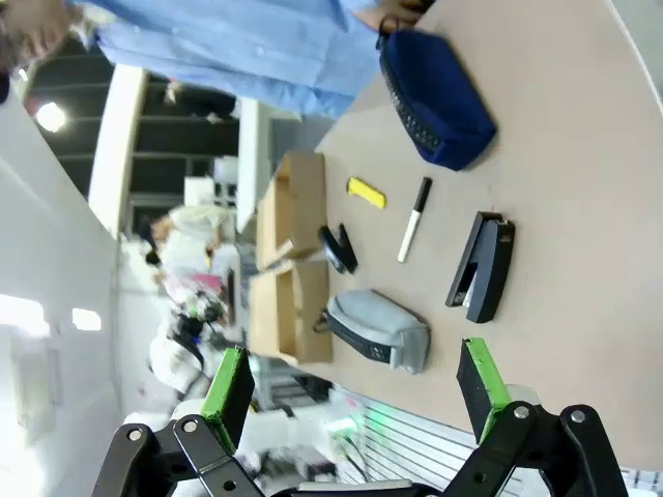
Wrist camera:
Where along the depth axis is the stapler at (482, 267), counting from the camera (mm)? Close to 374mm.
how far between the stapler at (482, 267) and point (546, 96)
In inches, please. Best guess: 7.5in.
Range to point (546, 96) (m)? The camera is 0.310m from point (546, 96).
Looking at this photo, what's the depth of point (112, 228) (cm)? Depth: 530.5cm.
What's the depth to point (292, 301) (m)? It's 1.016m away.
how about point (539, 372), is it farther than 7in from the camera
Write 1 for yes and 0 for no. 1
